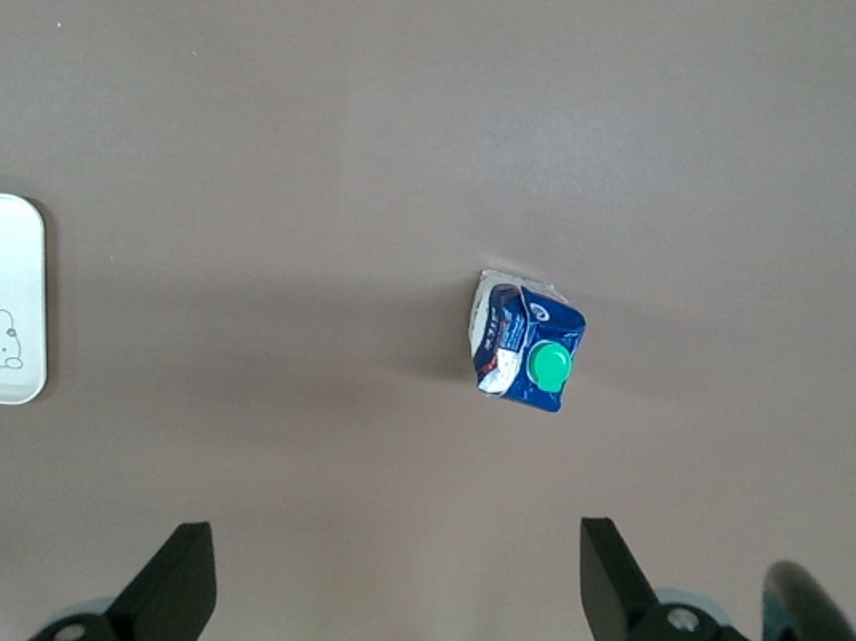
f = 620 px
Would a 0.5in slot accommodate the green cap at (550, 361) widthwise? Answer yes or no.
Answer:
No.
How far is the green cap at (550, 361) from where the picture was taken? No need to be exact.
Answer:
~0.45m.
